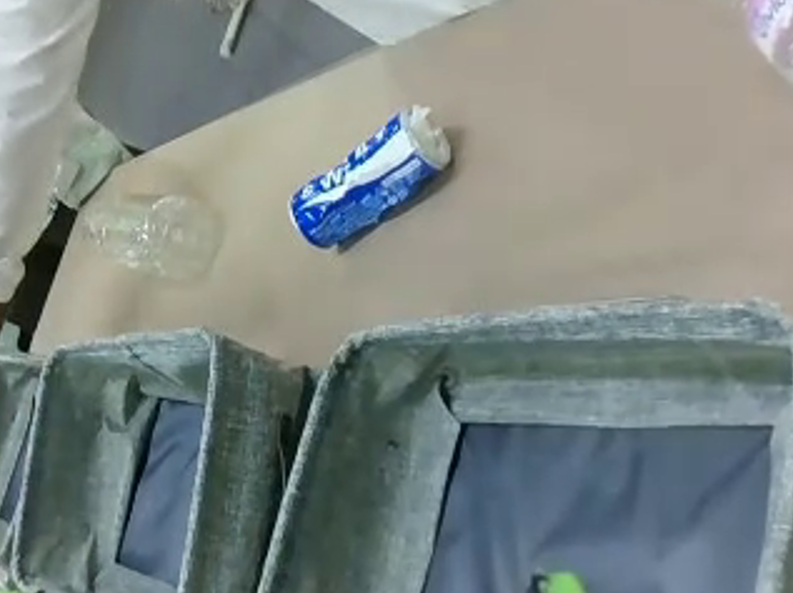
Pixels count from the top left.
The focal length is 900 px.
Going straight from the blue can near (404,156) to the grey basket near (103,389) covers 0.370 m.
The blue can near (404,156) is at a depth of 0.613 m.
Measured across, the blue can near (404,156) comes to 0.053 m.
